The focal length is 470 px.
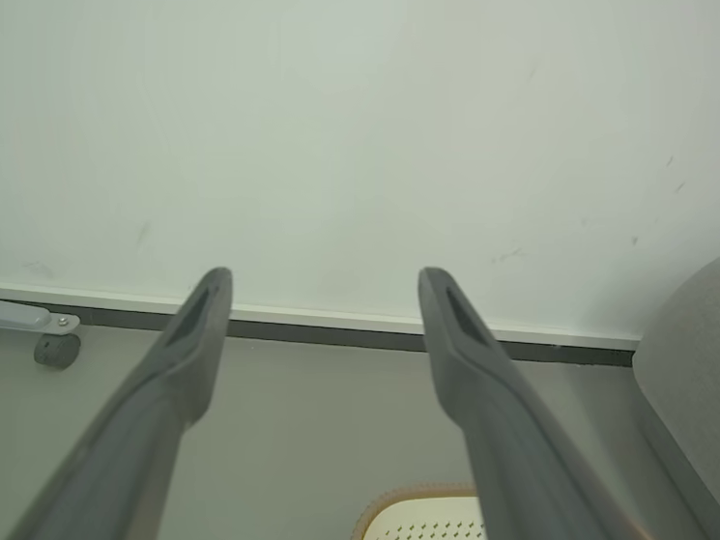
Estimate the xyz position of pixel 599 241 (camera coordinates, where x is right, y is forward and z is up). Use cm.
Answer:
(36.3, 72.5, 4.4)

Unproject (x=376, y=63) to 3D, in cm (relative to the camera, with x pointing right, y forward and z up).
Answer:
(2.2, 57.7, 25.8)

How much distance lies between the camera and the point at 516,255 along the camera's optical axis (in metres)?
0.73

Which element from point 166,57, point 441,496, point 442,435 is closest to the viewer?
point 441,496

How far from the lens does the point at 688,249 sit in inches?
29.24

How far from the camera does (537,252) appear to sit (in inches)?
28.71

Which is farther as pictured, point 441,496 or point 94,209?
point 94,209

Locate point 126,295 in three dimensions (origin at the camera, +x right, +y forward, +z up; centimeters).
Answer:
(-37.6, 72.2, -4.1)

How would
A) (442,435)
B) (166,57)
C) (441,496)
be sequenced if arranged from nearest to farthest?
(441,496) < (166,57) < (442,435)

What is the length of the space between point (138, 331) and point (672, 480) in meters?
0.83

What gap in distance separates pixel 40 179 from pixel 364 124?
0.47 m

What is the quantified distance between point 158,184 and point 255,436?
37.9cm

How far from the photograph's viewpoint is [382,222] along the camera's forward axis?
27.11 inches

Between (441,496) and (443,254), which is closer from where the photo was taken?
(441,496)

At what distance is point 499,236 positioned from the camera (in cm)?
71.1

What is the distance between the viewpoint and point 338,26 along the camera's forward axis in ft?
1.81

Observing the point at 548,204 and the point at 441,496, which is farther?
the point at 548,204

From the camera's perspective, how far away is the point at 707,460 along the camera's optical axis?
549 mm

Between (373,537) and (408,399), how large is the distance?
0.31m

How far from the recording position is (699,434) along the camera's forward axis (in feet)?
1.85

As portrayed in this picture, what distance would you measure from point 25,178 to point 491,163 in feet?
2.15

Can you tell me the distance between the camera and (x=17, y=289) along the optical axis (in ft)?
2.27

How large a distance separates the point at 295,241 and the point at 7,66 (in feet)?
1.45
